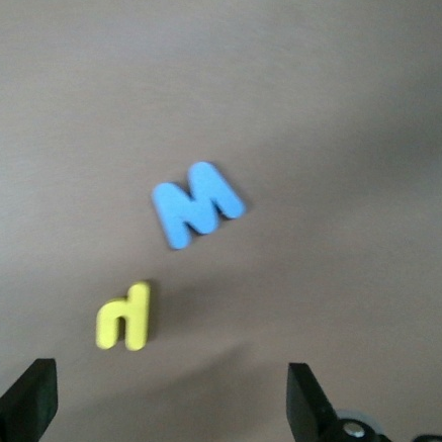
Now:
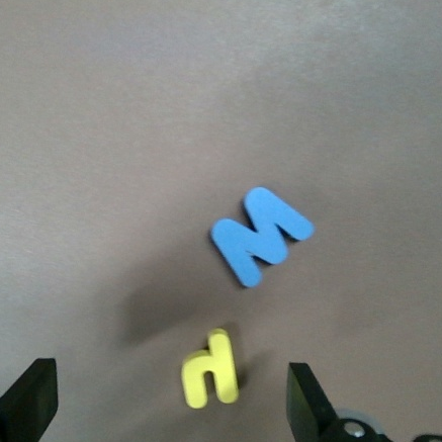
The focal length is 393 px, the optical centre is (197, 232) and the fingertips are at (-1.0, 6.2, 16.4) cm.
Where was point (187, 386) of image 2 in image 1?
[100, 327]
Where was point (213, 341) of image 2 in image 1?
[134, 291]
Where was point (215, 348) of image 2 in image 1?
[134, 297]
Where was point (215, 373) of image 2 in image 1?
[129, 319]
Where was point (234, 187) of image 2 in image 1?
[180, 159]
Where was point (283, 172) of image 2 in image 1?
[228, 155]
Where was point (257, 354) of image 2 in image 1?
[172, 310]
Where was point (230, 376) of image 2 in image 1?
[141, 324]
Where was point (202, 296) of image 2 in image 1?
[134, 250]
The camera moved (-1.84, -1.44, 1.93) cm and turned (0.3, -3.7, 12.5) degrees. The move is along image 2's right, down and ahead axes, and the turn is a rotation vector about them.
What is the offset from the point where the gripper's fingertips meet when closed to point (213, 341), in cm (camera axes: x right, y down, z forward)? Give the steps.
In image 1: (134, 291)
Lens distortion: small
Corrected for the turn = (134, 291) rotated by (-0.3, 3.7, -12.5) degrees = (174, 302)
Disparity in x = 174 - 213 = -39 px
Pixels from centre = 174 - 197 = -23 px
Depth = (focal length * move right - pixels from centre * move ahead) / disparity = (393 * (-1.84) - (-23) * 1.93) / (-39) = (-723.12 - (-44.39)) / (-39) = -678.73 / (-39) = 17.4 cm
Right of the camera = (x - centre x) * depth / focal length = (213 - 197) * 17.4 / 393 = 0.7 cm
Down from the camera = (y - centre y) * depth / focal length = (341 - 232) * 17.4 / 393 = 4.8 cm
From the fingertips = (right, down, depth) - fingertips = (0.7, 4.8, 17.4) - (-1.0, 6.2, 16.4) = (1.7, -1.4, 1.0) cm
Between the fingers? maybe
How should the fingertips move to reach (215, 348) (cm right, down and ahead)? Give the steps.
In image 1: (134, 297)
Lens distortion: small
Corrected for the turn = (134, 297) rotated by (-0.3, 3.7, -12.5) degrees = (175, 308)
Disparity in x = 175 - 215 = -40 px
Pixels from centre = 175 - 197 = -22 px
Depth = (focal length * move right - pixels from centre * move ahead) / disparity = (393 * (-1.84) - (-22) * 1.93) / (-40) = (-723.12 - (-42.46)) / (-40) = -680.66 / (-40) = 17.0 cm
Right of the camera = (x - centre x) * depth / focal length = (215 - 197) * 17.0 / 393 = 0.8 cm
Down from the camera = (y - centre y) * depth / focal length = (348 - 232) * 17.0 / 393 = 5.0 cm
From the fingertips = (right, down, depth) - fingertips = (0.8, 5.0, 17.0) - (-1.0, 6.2, 16.4) = (1.8, -1.2, 0.6) cm
Between the fingers? maybe
